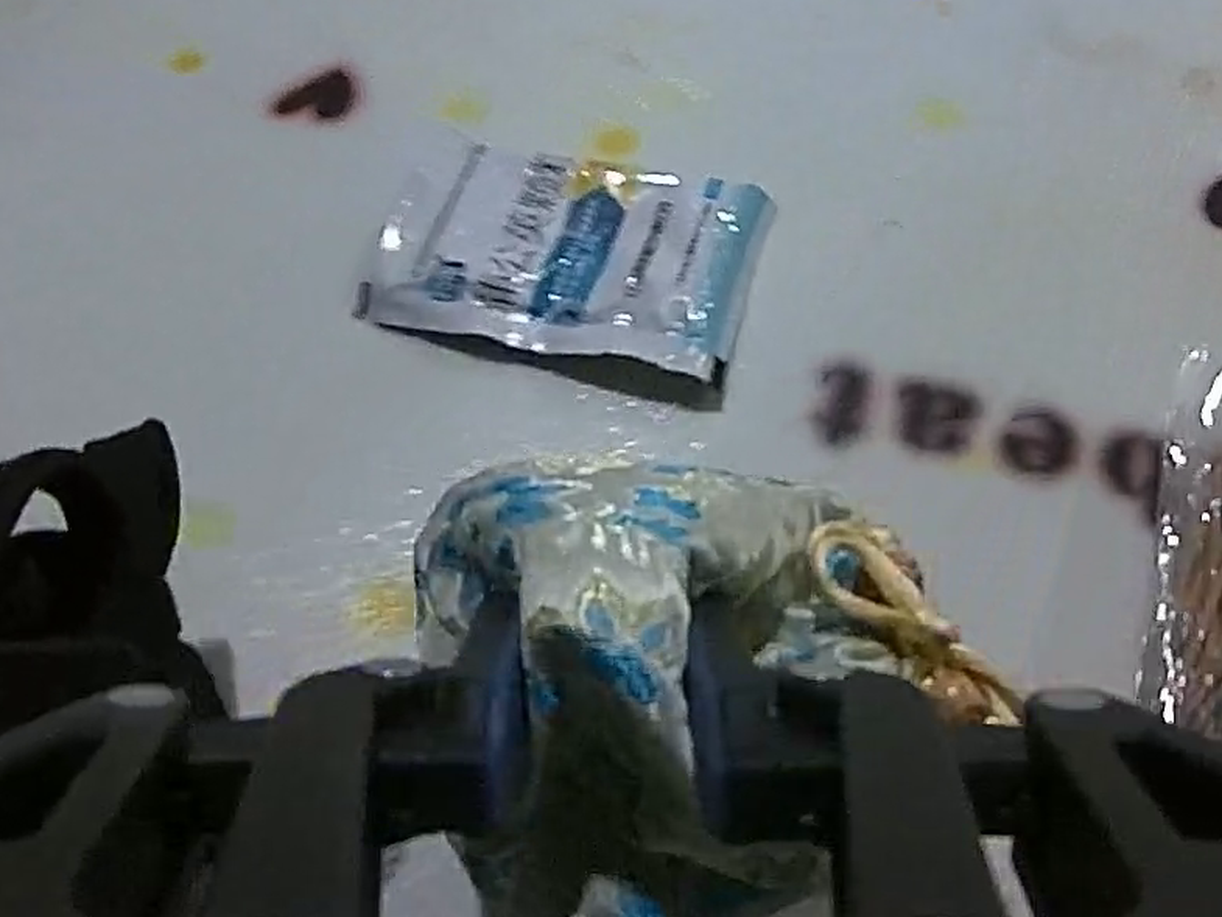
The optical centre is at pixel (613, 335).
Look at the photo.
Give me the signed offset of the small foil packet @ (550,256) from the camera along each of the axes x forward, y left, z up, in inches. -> (12.1, 0.7, 0.8)
